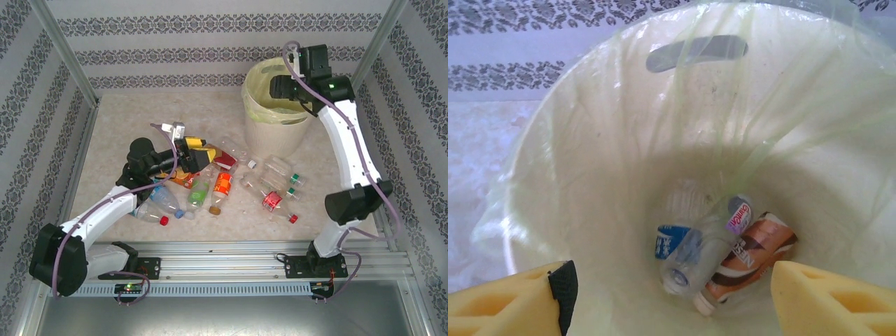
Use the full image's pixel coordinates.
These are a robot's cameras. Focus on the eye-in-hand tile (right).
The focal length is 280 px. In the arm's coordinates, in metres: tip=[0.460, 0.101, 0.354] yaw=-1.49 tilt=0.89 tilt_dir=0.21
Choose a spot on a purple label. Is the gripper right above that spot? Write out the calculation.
Purple label: pixel (739, 215)
Where the gripper would land: (706, 291)
Offset right in the picture ~ 0.052 m
Offset up in the picture ~ 0.099 m
Picture right, in the arm's axes = (cos(yaw), sin(yaw)) = (cos(-1.49), sin(-1.49)) = (0.081, -0.997)
Picture up, in the arm's axes = (-sin(yaw), cos(yaw)) = (0.997, 0.081)
Move = offset right * picture right + offset up * picture up = 0.052 * (0.081, -0.997) + 0.099 * (0.997, 0.081) = (0.103, -0.044) m
New position = tip + move = (0.460, 0.101) + (0.103, -0.044) = (0.563, 0.057) m
Distance to move = sqrt(0.103**2 + (-0.044)**2) = 0.112 m
Lined up (within 0.02 m)? 0.112 >= 0.02, so no
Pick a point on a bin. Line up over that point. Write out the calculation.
Bin: pixel (624, 127)
Where the gripper would land: (706, 291)
Offset right in the picture ~ -0.066 m
Offset up in the picture ~ 0.146 m
Picture right, in the arm's axes = (cos(yaw), sin(yaw)) = (cos(-1.49), sin(-1.49)) = (0.081, -0.997)
Picture up, in the arm's axes = (-sin(yaw), cos(yaw)) = (0.997, 0.081)
Move = offset right * picture right + offset up * picture up = -0.066 * (0.081, -0.997) + 0.146 * (0.997, 0.081) = (0.140, 0.078) m
New position = tip + move = (0.460, 0.101) + (0.140, 0.078) = (0.600, 0.179) m
Distance to move = sqrt(0.140**2 + 0.078**2) = 0.160 m
Lined up before the move (within 0.02 m)? 0.160 >= 0.02, so no
